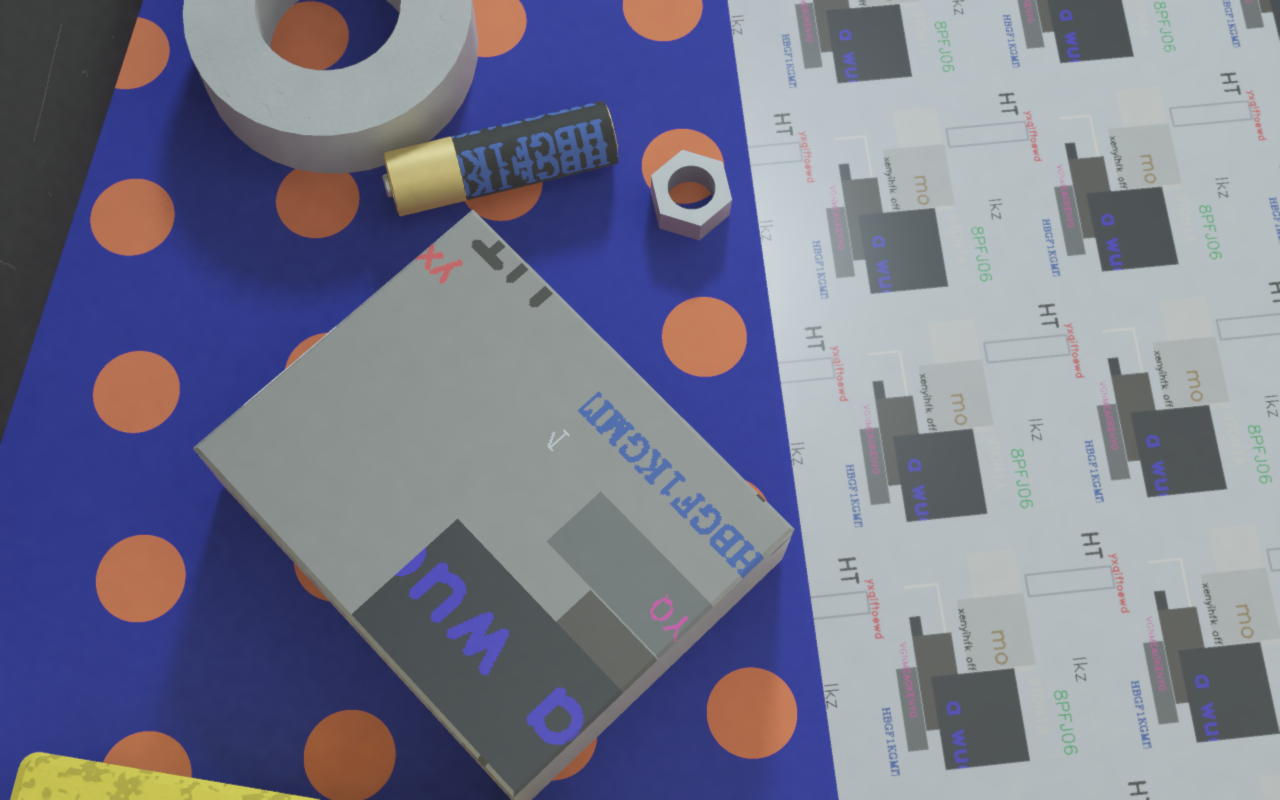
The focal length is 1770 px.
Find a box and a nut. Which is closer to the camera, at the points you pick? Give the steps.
Box: at (497, 504), depth: about 34.4 cm
Nut: at (696, 173), depth: about 39.2 cm
Compare the depths: 34.4 < 39.2
Closer to the camera: box
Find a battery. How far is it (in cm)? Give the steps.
Pixel: (500, 158)
Edge pixels: (385, 185), (614, 131)
Size in pixels = sqrt((614 - 385)^2 + (185 - 131)^2) = 235 px
True size: about 5.1 cm
Distance = focal length * true size / size in pixels = 1770 * 5.1 / 235 = 38.4 cm
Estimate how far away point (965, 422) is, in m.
1.168
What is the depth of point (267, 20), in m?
0.400
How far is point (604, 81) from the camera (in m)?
0.404
